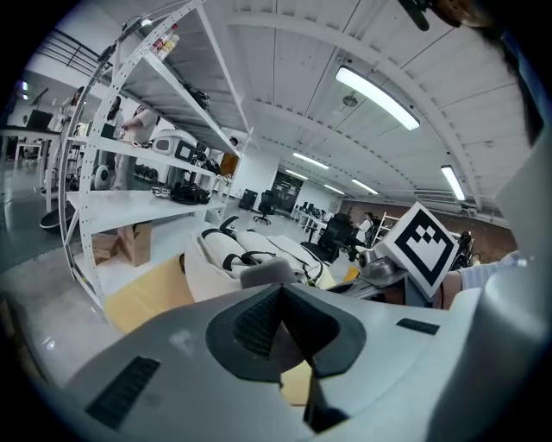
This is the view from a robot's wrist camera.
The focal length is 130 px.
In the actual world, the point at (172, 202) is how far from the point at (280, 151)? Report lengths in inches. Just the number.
180.3
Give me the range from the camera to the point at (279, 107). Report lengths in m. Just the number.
2.371
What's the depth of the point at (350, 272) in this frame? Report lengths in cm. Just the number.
214.0
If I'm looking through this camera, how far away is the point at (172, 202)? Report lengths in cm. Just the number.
103.7
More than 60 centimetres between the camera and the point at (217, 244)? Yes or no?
no
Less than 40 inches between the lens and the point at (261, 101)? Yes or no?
no
